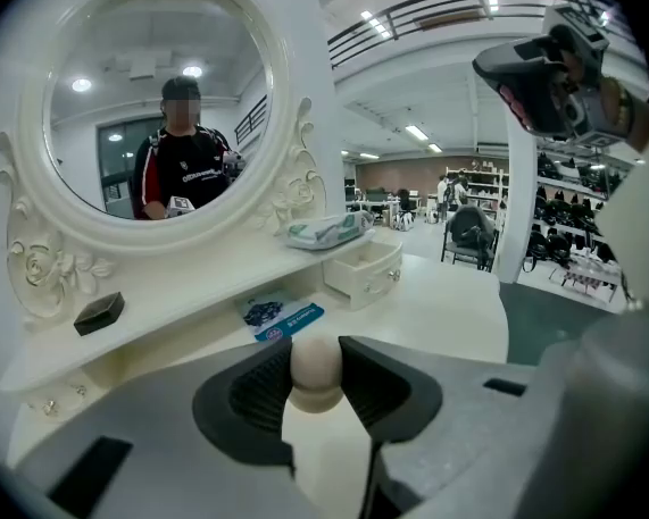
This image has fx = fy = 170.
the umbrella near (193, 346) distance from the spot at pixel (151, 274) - can't see any umbrella
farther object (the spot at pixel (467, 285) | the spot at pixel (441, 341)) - the spot at pixel (467, 285)
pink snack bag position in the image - can't see any pink snack bag
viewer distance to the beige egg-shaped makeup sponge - 87 millimeters
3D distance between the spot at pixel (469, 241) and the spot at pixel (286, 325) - 1643 millimeters
